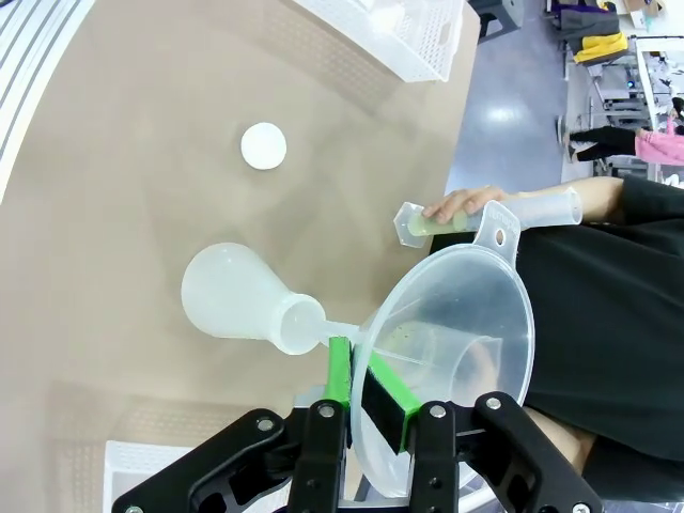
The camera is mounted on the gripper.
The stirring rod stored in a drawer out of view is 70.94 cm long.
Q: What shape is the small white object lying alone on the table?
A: Round
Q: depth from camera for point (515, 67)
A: Approximately 247.6 centimeters.
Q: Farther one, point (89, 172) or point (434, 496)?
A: Point (89, 172).
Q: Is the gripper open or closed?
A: The gripper is closed on the funnel's rim.
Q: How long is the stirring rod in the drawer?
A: The stirring rod is 70.94 cm long.
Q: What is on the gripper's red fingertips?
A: The gripper's fingertips are green, not red.
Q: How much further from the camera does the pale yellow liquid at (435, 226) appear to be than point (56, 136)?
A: Approximately 20.2 centimeters.
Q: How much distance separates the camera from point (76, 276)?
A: Approximately 31.4 centimeters.
